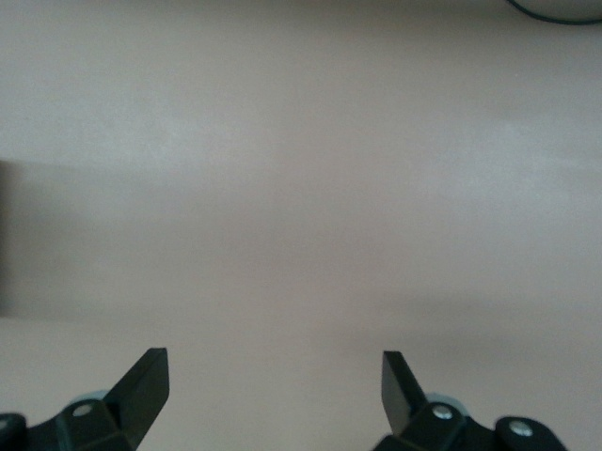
Tell me the distance between the camera and point 288,263. Give it in cm.
58.5 centimeters

Tell me the distance between the camera and point 305,308. Give it in cm.
59.1 centimeters

Tell me the distance between the camera and point 443,143. Give it in cm.
57.2 centimeters

Tell me the distance between the camera and point 328,164. Give it in cm.
57.4 centimeters

Tell me the distance between the camera and point 195,175. Give it in cm.
57.4 centimeters

